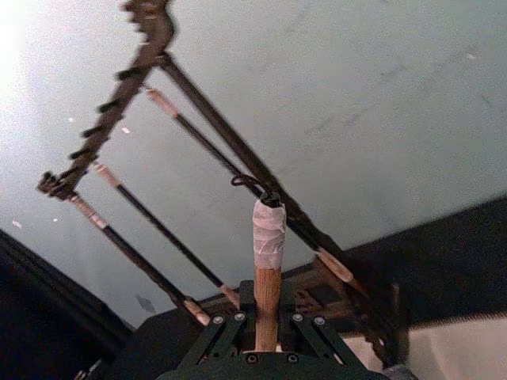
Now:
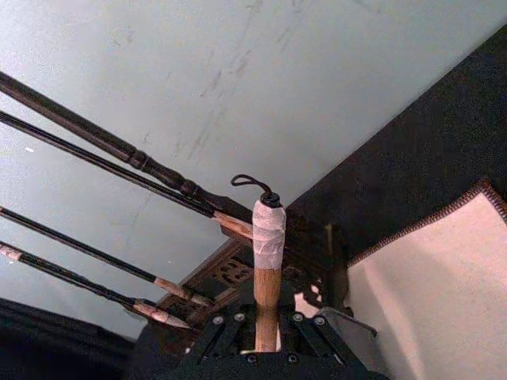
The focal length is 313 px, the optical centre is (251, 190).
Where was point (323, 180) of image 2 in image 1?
[387, 239]
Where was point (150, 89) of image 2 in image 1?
[260, 113]
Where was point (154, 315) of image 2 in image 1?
[198, 316]
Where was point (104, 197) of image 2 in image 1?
[172, 190]
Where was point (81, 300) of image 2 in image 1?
[101, 274]
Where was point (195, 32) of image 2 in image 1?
[324, 80]
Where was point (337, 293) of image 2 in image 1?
[400, 352]
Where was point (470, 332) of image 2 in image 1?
out of view
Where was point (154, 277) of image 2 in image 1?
[221, 283]
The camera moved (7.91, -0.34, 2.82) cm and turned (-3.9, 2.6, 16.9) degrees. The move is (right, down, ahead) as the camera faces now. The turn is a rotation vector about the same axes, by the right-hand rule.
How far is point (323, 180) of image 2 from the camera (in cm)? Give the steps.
Same point in image 1: (387, 239)
Lens distortion: small
With the camera's turn undone = (387, 239) rotated by (3.9, -2.6, -16.9) degrees = (375, 178)
Shift in x = 375 - 323 = 52 px
Pixels from centre = 375 - 251 = 124 px
Depth = (focal length × move right - pixels from centre × move ahead) / shift = (313 × 7.91 - 124 × 2.82) / 52 = (2475.83 - 349.68) / 52 = 2126.15 / 52 = 40.9 cm
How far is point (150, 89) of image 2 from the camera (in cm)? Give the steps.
Same point in image 1: (260, 113)
Lens distortion: small
With the camera's turn undone = (260, 113) rotated by (3.9, -2.6, -16.9) degrees = (220, 93)
Shift in x = 220 - 150 = 70 px
Pixels from centre = 220 - 251 = -31 px
Depth = (focal length × move right - pixels from centre × move ahead) / shift = (313 × 7.91 - (-31) × 2.82) / 70 = (2475.83 - (-87.42)) / 70 = 2563.25 / 70 = 36.6 cm
